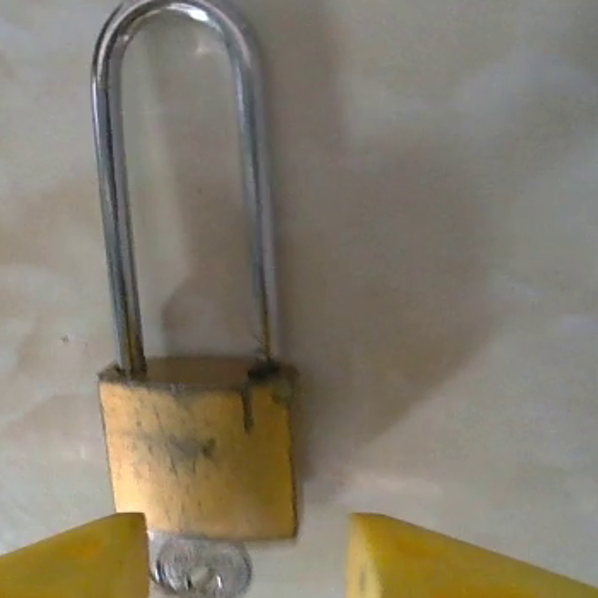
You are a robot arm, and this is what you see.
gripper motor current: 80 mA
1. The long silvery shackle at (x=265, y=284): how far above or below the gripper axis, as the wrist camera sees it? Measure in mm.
up 29 millimetres
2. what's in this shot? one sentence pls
A worn brass padlock with a long metal shackle and a key in it lies on a pale marbled surface, with two yellow gripper fingers at the bottom edge.
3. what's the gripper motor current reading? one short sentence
The gripper motor current is 80 mA.
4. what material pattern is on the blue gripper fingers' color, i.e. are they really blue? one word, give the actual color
Yellow
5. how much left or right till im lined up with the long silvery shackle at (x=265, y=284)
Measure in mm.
right 3 millimetres
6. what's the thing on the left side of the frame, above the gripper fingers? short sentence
It's a padlock.
